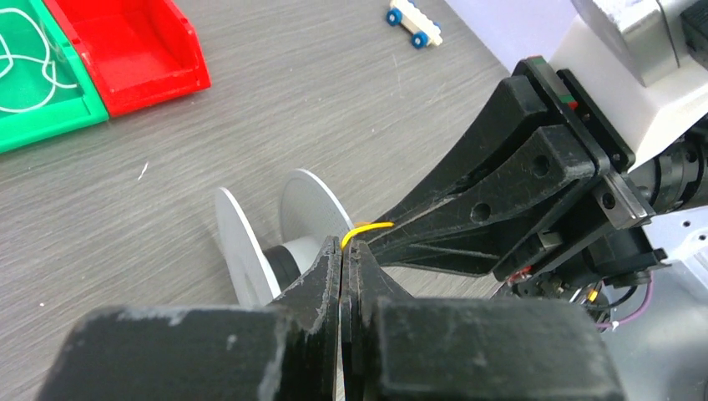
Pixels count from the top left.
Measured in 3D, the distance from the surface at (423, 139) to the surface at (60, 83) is 47 centimetres.
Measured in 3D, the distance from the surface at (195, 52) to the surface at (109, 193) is 19 centimetres.
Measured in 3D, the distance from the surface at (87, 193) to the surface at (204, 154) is 13 centimetres.
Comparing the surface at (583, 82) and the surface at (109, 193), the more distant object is the surface at (109, 193).
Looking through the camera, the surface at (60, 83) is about 40 centimetres away.
